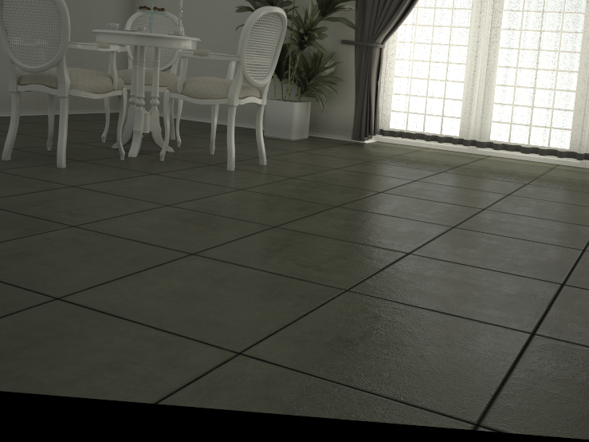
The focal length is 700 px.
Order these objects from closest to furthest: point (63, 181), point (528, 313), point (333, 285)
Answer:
point (528, 313), point (333, 285), point (63, 181)

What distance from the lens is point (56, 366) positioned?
164 centimetres

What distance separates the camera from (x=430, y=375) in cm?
172

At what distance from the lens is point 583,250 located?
305cm

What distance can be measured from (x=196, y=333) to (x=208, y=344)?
0.07 metres

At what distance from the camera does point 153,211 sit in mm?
3218

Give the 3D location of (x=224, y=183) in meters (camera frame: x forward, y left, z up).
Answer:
(4.04, 0.40, 0.22)

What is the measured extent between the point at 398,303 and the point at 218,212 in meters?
1.30

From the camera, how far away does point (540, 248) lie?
9.97ft

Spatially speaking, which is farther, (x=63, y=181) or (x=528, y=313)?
(x=63, y=181)

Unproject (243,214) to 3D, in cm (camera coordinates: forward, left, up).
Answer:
(328, 24, 3)

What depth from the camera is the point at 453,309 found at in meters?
2.19

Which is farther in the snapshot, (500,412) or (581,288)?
(581,288)

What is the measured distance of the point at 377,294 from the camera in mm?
2276

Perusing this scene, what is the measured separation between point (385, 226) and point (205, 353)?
164 centimetres

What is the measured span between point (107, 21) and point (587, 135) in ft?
16.6

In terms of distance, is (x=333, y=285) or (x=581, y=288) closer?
(x=333, y=285)

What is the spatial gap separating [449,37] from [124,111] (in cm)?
310

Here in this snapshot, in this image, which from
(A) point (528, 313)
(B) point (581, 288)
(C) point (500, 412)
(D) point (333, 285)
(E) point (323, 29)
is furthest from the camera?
(E) point (323, 29)

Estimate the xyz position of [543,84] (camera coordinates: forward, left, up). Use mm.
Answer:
(5842, -2129, 1151)

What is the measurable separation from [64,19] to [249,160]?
1620 mm

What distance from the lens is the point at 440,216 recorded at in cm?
355

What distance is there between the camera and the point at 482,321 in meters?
2.10
